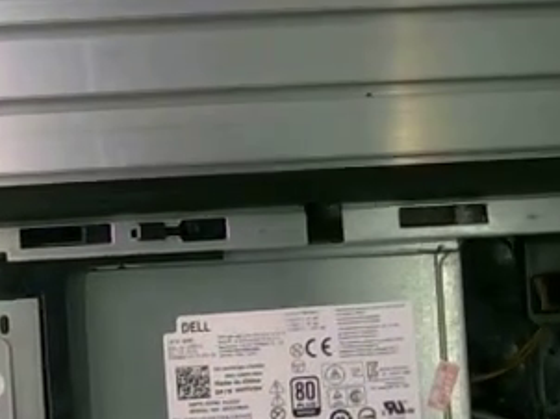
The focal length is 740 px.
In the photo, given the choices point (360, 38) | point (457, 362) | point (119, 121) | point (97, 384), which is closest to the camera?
point (97, 384)

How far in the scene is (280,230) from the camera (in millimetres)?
219

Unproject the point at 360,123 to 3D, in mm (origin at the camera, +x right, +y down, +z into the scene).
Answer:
(41, -45, 406)

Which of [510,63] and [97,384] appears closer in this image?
[97,384]

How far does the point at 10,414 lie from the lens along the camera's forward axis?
0.194 m

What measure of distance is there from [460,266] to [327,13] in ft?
0.695

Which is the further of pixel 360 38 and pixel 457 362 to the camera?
pixel 360 38

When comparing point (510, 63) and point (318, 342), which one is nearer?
point (318, 342)

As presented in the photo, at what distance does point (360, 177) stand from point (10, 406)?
0.396ft

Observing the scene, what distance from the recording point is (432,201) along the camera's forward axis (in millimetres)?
228

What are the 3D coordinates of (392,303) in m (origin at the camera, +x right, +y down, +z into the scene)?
(0.034, 0.029, 0.232)

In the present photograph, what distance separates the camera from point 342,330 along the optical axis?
22.8cm

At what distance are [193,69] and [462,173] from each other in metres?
0.201

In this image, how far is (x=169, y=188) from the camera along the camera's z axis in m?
0.210

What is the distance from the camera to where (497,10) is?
0.427 m

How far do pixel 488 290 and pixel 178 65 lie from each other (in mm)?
196

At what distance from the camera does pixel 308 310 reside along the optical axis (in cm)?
22.7

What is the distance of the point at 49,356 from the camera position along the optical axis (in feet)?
0.657

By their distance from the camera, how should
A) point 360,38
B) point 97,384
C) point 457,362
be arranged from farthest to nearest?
1. point 360,38
2. point 457,362
3. point 97,384

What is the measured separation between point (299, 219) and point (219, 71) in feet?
0.636

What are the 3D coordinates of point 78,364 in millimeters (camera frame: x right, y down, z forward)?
(-60, 46, 211)

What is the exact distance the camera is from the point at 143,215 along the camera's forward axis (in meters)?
0.211
